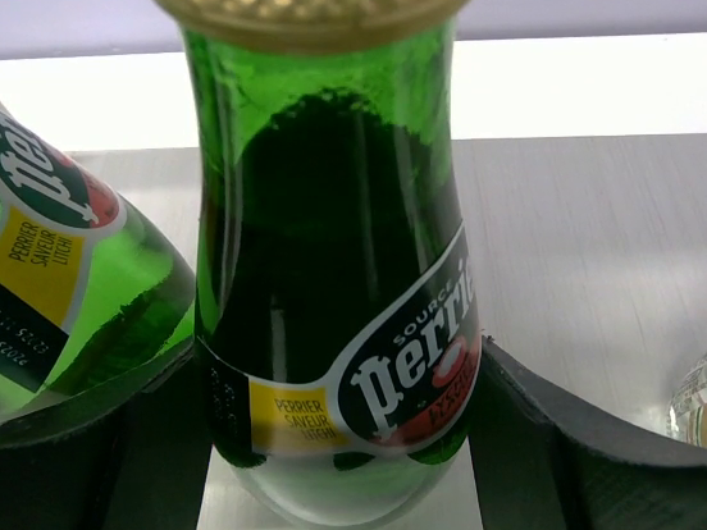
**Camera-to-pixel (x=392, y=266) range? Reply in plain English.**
Roughly 6.6 cm.

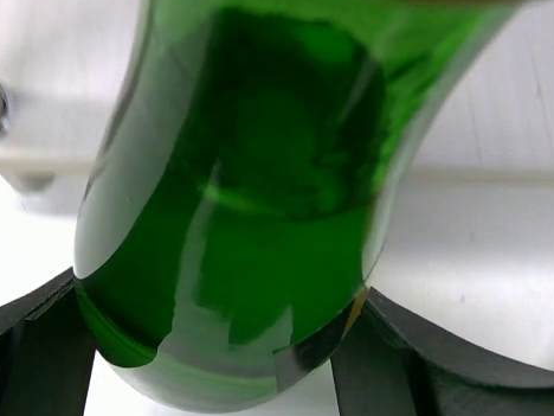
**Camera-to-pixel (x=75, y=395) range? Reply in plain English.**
Roughly 11.3 cm.

